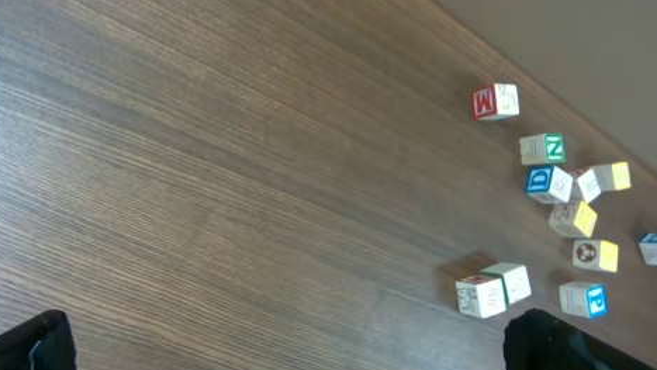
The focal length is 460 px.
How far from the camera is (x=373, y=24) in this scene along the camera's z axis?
1.388 ft

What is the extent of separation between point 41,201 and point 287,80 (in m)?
0.203

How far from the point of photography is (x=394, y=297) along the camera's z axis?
409 millimetres

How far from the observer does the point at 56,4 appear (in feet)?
0.972

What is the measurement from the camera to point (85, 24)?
30.4 cm

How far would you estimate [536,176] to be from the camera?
490mm

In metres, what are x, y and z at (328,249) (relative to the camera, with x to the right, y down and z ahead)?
(-0.001, 0.053, 0.382)

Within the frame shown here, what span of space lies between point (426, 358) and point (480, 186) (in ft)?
0.572

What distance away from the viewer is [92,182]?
0.981 feet

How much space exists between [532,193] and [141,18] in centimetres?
41.0

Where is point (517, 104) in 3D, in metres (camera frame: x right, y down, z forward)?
(0.185, -0.079, 0.459)

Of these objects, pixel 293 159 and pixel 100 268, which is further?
pixel 293 159

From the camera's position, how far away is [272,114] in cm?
36.7

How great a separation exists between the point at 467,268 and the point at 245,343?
0.229m

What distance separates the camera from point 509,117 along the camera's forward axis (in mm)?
464

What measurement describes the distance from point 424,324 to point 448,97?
0.218 metres

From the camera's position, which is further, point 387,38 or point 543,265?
point 543,265

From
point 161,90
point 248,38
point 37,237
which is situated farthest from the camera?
point 248,38

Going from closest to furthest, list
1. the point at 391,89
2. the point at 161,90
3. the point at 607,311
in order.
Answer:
the point at 161,90
the point at 391,89
the point at 607,311

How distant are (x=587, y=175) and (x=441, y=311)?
0.225 metres

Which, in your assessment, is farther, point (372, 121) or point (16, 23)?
point (372, 121)

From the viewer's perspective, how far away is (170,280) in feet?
1.048

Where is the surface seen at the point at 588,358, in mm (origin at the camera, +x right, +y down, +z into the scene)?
(42, 28, 77)
